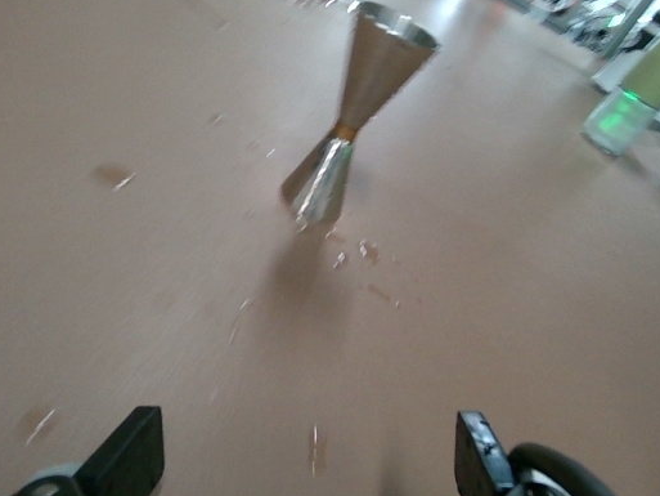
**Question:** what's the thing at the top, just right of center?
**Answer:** It's a shiny metal double-ended jigger.

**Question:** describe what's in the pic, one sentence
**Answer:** A shiny metal double-cone jigger is above a brownish surface dotted with liquid drops, with black gripper fingers at the bottom edge and a clear, green-tinted object at the upper right.

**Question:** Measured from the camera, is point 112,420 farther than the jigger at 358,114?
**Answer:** no

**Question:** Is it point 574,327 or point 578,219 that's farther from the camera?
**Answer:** point 578,219

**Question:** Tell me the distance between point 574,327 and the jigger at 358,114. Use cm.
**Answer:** 21.3 cm

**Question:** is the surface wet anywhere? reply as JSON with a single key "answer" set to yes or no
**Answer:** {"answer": "yes"}

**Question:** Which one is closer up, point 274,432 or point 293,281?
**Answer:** point 274,432

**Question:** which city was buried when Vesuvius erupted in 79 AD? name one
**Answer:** Pompeii was buried by the eruption.

